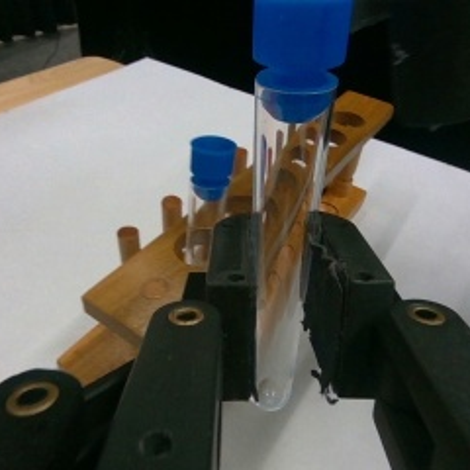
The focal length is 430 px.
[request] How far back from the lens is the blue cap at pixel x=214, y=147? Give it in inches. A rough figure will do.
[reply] 6 inches.
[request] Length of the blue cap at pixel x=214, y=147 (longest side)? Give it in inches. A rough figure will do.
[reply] 1 inch.
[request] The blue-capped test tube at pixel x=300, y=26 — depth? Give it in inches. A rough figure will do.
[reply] 2 inches.
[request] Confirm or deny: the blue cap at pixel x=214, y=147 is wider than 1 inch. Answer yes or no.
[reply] No.
